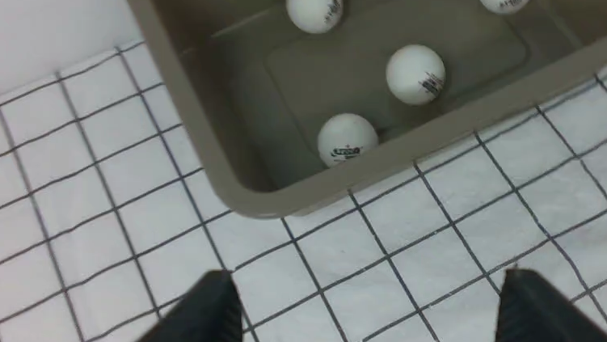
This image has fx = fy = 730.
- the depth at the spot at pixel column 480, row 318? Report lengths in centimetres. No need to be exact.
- 45 centimetres from the camera.
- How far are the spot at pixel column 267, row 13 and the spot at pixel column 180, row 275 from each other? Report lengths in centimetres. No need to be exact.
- Best guess: 22 centimetres.
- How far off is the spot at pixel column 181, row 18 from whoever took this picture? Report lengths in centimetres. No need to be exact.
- 52 centimetres.
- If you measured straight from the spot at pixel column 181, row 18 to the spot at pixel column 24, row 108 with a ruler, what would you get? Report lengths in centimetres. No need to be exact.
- Roughly 15 centimetres.
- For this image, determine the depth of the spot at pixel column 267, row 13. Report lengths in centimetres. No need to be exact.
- About 57 centimetres.
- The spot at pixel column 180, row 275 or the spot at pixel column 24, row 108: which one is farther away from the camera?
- I'd go with the spot at pixel column 24, row 108.
